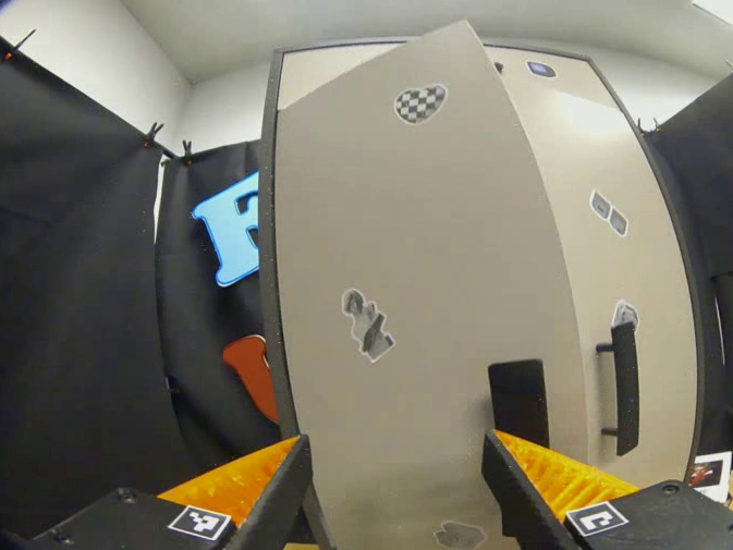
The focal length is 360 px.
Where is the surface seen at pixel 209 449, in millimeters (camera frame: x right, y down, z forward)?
(-476, 565, 840)

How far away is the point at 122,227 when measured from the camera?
77.4 centimetres

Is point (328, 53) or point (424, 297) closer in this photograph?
point (424, 297)

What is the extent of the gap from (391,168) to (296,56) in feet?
1.039

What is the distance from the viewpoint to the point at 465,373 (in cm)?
22.5

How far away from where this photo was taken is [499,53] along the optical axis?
0.412 m

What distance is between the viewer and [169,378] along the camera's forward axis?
0.863 metres

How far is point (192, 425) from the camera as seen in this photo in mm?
847

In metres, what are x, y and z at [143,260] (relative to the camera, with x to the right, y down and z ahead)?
(-0.629, -0.050, 0.846)

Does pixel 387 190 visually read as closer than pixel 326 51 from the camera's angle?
Yes

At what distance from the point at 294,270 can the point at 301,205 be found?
0.072m

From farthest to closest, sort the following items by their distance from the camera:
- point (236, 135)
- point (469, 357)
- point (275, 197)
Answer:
point (236, 135) > point (275, 197) > point (469, 357)

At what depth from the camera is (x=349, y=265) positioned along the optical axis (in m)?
0.292

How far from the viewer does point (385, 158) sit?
28.5 centimetres

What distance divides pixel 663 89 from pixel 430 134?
2.319m

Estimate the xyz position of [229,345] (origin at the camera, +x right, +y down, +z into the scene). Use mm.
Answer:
(-382, 216, 905)

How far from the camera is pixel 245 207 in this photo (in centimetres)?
98.3

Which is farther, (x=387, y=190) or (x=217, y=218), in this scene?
(x=217, y=218)

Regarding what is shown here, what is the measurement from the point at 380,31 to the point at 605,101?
156.2 centimetres

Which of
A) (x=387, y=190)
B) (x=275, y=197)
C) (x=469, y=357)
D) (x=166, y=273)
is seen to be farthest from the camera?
(x=166, y=273)

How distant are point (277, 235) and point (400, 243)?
0.139 meters

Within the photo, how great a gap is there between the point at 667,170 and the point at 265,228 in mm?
1457

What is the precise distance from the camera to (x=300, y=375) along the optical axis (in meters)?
0.304
